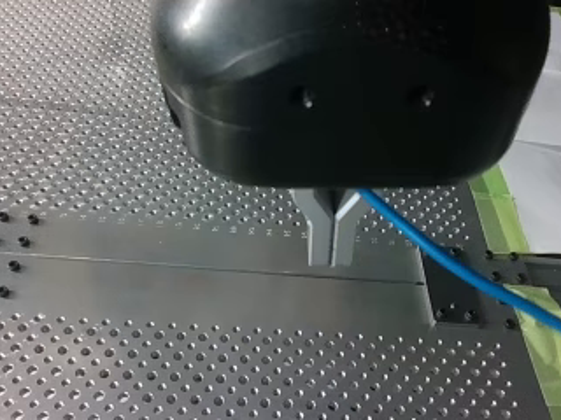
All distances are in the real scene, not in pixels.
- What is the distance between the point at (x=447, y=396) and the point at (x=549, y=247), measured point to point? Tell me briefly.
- Best guess: 25.0 cm.
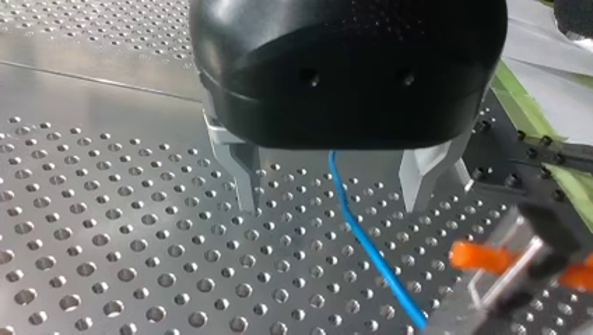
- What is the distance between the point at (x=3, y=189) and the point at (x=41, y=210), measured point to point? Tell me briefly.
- Best guess: 2.8 cm.
